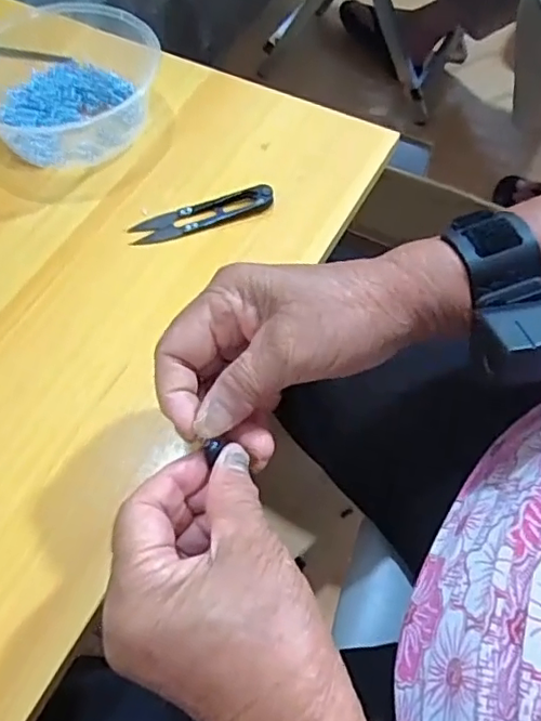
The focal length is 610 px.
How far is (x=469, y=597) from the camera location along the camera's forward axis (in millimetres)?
267

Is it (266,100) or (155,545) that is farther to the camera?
(266,100)

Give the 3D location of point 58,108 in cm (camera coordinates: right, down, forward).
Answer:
(-16.1, -19.1, 46.1)

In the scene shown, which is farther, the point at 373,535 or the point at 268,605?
the point at 373,535

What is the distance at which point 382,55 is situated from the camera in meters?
1.25

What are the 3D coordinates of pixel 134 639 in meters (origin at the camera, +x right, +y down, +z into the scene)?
(-0.050, 0.102, 0.226)

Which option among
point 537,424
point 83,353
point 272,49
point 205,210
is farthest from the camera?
point 272,49

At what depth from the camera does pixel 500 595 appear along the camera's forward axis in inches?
9.67

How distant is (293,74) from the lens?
1.31 meters

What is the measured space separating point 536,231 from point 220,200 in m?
0.22

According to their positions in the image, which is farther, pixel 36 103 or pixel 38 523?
pixel 36 103

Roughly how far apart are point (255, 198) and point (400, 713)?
320 mm

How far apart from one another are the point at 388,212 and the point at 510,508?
640mm

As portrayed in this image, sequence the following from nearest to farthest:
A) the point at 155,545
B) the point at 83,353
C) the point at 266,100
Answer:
the point at 155,545 → the point at 83,353 → the point at 266,100

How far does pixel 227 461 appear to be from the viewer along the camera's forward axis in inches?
11.01

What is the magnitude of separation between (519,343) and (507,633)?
0.11 metres

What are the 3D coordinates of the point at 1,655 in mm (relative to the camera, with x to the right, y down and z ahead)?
(-132, 145, 303)

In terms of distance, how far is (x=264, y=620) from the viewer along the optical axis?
0.735ft

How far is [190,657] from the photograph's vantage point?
0.22 meters

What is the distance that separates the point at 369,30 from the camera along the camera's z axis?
1.23m

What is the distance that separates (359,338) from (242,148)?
0.849ft

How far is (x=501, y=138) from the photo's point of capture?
3.917ft

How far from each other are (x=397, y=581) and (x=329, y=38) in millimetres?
1180
